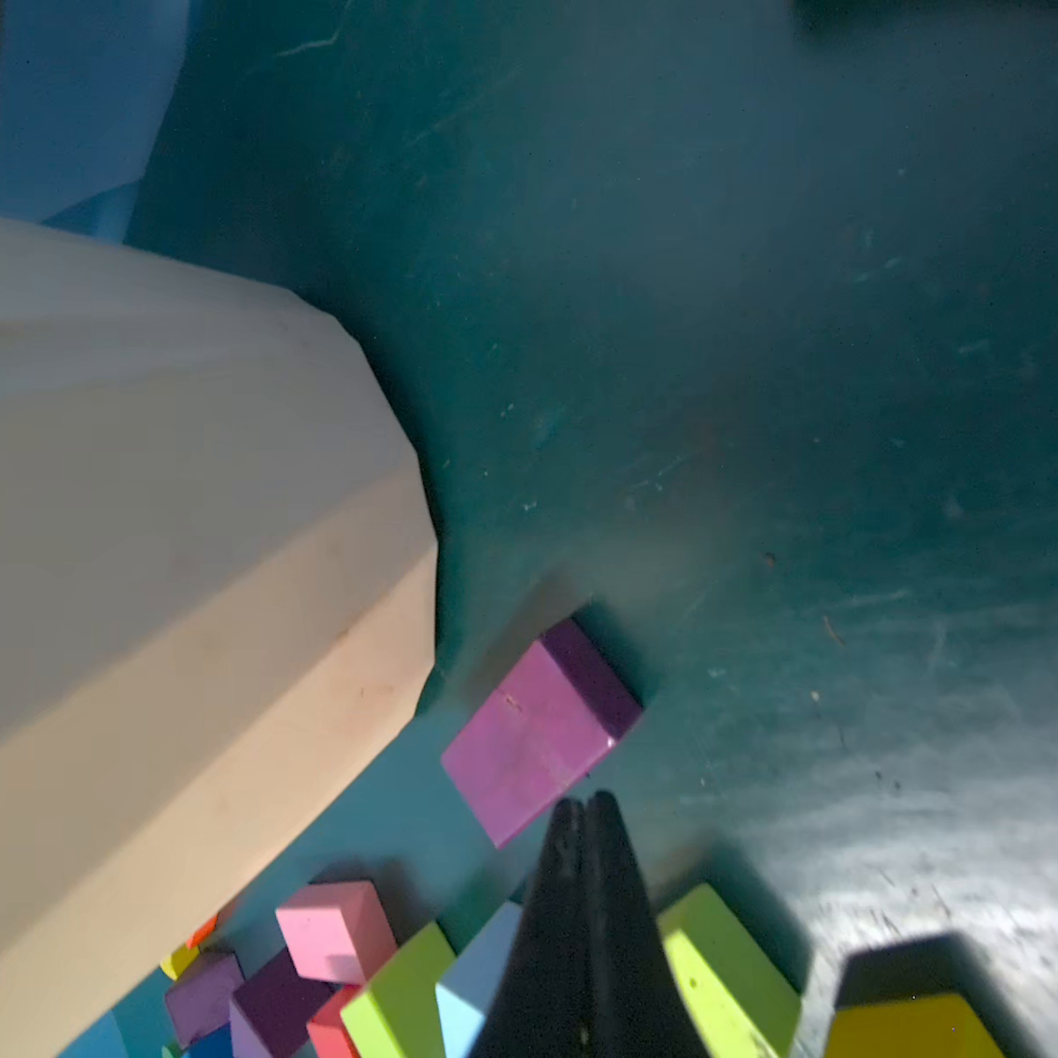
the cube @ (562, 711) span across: 28 mm
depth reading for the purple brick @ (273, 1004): 259 mm
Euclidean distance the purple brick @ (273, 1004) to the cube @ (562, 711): 240 mm
